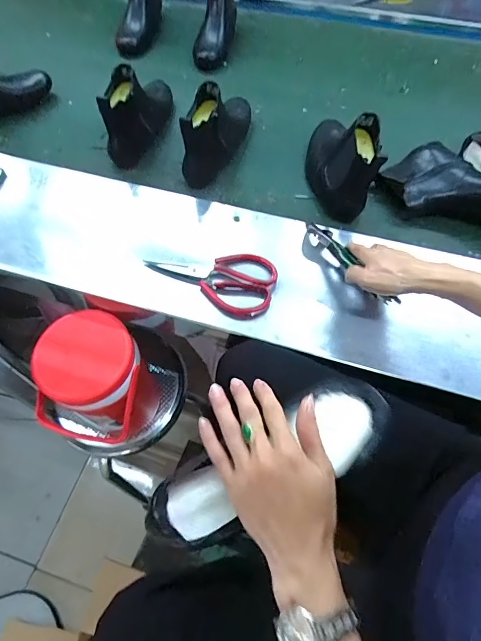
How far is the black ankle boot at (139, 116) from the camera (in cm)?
72.4
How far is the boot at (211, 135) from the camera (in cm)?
70.3
